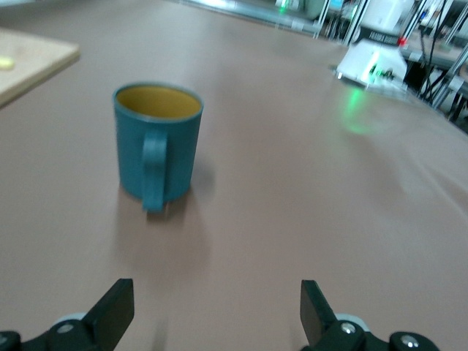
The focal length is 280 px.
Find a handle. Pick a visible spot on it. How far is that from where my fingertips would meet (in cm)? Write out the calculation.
Where the fingertips would meet: pixel (218, 285), depth ≈ 16.4 cm
Handle: pixel (155, 145), depth ≈ 22.6 cm
Forward = object depth − fingertip depth = 22.6 − 16.4 = 6.2 cm
Right of the fingertips ≈ -5.4 cm
Down from the fingertips ≈ -8.8 cm
Total distance = √(forward² + right² + down²) = √(6.2² + (-5.4)² + (-8.8)²) = 12.0 cm
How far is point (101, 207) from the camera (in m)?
0.266
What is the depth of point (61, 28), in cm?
67.5
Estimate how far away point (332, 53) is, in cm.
115.8
